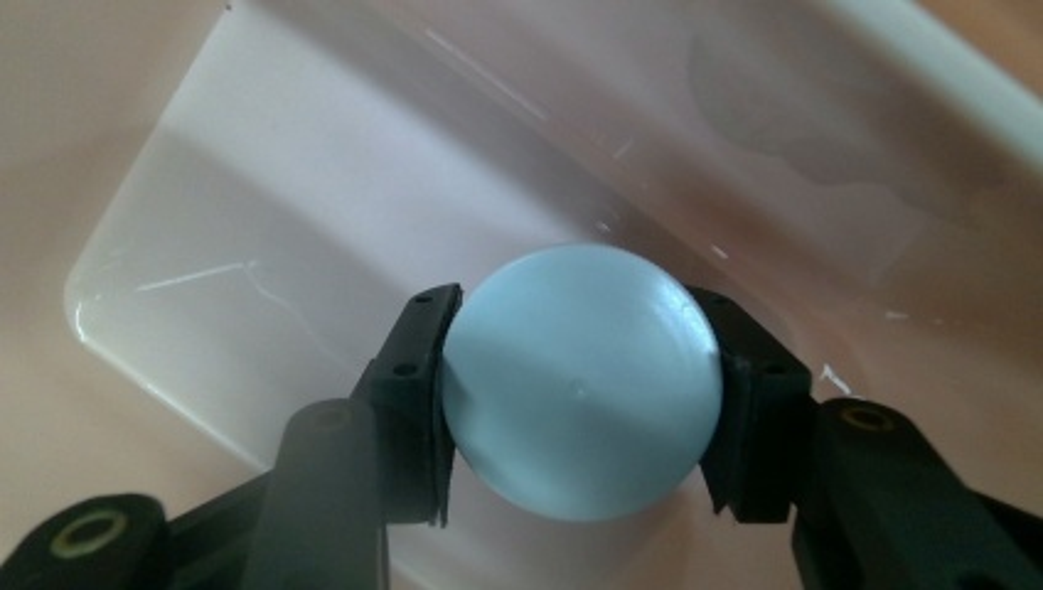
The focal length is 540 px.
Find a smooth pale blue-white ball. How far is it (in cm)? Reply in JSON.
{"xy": [581, 355], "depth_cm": 7.8}
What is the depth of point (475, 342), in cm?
8.0
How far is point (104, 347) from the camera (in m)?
0.17
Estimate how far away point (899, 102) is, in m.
0.15
